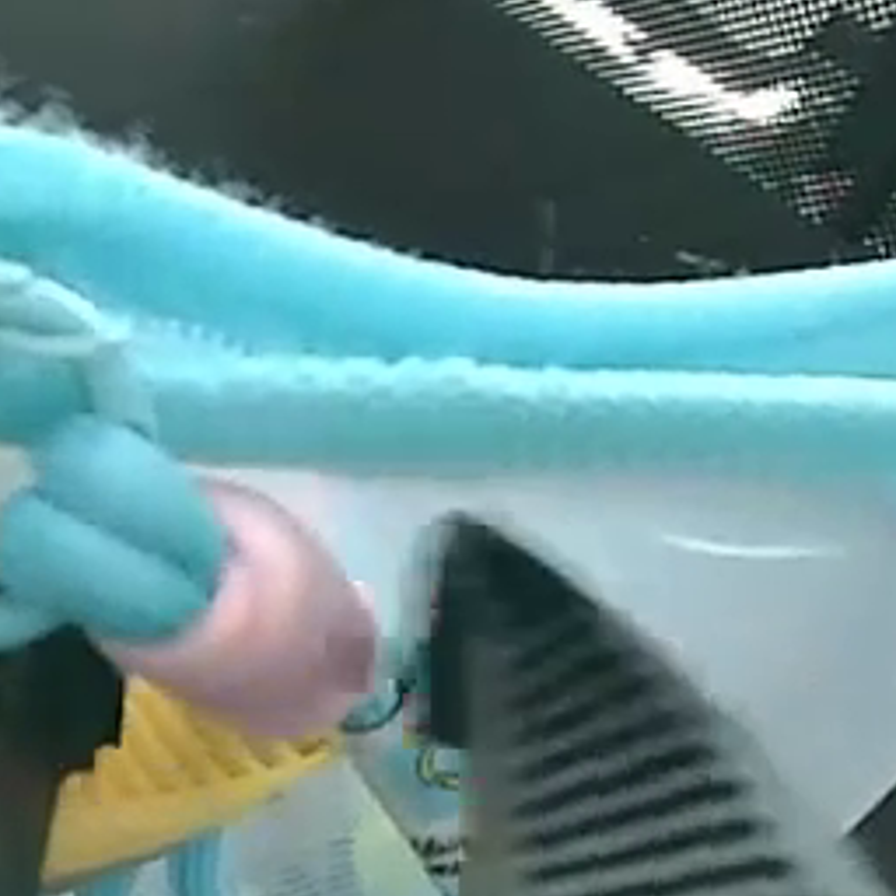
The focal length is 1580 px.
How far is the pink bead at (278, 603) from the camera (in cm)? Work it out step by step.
Physical span ≈ 1.5 cm
Edge pixels: (207, 710), (318, 544)
Span in pixels = √((318 - 207)² + (710 - 544)²) = 200 px
Depth = focal length · physical span / span in pixels = 1580 · 1.5 / 200 = 11.8 cm
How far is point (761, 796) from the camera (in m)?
0.10
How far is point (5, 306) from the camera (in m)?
0.12
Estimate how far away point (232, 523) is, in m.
0.12
